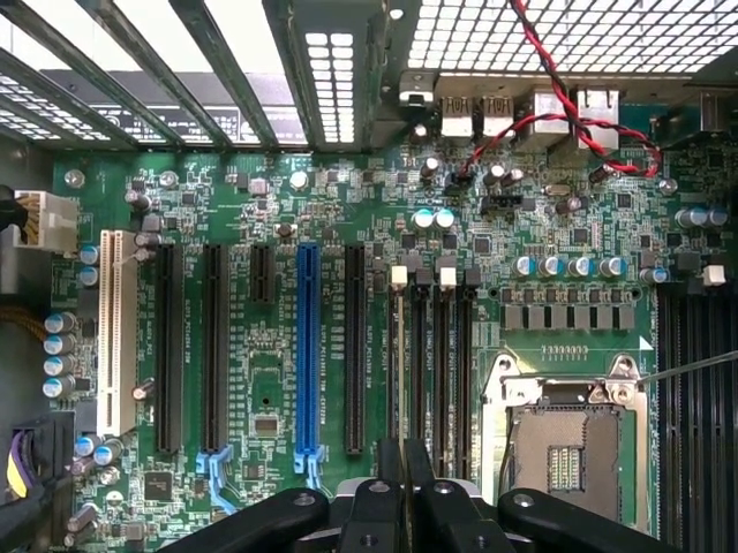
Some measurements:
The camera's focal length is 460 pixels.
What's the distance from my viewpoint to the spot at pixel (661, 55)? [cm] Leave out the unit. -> 16.0
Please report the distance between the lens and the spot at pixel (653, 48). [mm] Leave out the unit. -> 155
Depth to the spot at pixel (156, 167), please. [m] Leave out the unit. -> 0.204
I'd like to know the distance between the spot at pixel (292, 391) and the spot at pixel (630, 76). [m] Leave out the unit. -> 0.189
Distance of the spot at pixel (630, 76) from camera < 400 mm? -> yes
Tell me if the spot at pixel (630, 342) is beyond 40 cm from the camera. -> no
